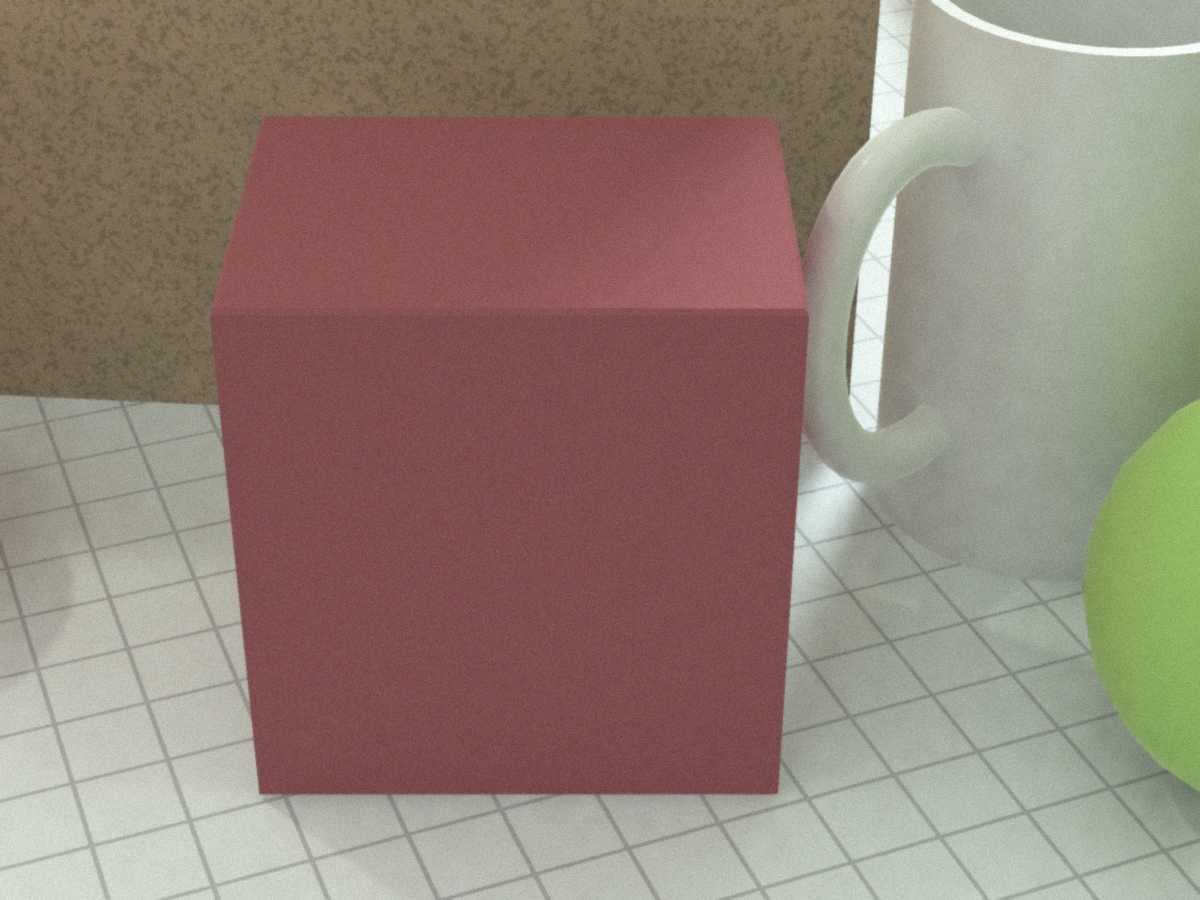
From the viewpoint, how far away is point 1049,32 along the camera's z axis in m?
0.445

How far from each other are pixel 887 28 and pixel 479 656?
1.139ft

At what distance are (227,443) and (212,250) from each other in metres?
0.131

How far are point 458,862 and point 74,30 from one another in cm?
18.4

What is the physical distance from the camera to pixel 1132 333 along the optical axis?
0.412 metres

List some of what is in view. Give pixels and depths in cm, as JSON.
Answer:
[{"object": "mug", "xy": [1018, 274], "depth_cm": 40.8}]

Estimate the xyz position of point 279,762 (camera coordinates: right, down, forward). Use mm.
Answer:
(-54, 53, 385)

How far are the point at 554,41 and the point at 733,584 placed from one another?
12.9 centimetres

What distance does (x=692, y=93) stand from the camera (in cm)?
44.4

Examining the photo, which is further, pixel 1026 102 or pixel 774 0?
pixel 774 0

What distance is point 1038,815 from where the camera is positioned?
38.7 cm

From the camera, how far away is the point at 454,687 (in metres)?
0.376

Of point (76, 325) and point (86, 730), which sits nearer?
point (86, 730)

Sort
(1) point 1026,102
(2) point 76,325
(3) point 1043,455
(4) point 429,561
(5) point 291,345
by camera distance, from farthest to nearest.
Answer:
(2) point 76,325, (3) point 1043,455, (1) point 1026,102, (4) point 429,561, (5) point 291,345

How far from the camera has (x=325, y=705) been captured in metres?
0.378

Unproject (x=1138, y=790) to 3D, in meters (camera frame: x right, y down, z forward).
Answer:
(0.093, 0.059, 0.392)

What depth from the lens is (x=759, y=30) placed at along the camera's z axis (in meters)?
0.435

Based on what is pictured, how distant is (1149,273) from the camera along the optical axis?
0.405 meters
